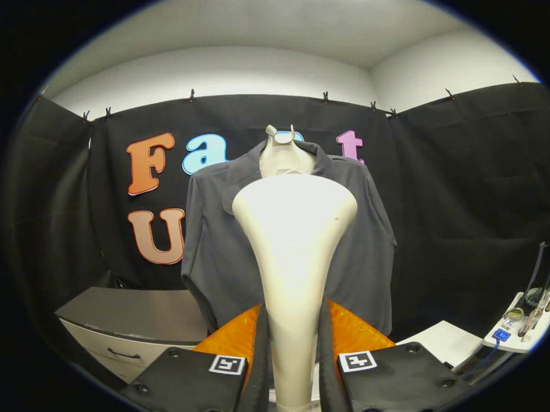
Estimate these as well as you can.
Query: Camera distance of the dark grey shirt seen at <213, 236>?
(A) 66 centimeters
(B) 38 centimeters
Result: B
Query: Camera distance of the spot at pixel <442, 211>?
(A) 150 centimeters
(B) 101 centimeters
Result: B
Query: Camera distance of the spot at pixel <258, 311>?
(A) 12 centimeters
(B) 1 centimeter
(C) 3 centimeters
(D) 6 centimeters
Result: A
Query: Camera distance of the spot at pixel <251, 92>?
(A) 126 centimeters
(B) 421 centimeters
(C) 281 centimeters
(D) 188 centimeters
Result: A
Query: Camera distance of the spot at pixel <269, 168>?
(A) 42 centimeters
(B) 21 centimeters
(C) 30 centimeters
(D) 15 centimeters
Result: A
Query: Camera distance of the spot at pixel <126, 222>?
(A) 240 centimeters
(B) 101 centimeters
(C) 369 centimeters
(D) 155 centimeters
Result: B
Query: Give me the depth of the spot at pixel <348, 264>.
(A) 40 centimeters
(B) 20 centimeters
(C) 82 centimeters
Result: A
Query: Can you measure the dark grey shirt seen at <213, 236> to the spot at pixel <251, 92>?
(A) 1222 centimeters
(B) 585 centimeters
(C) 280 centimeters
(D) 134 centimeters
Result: D
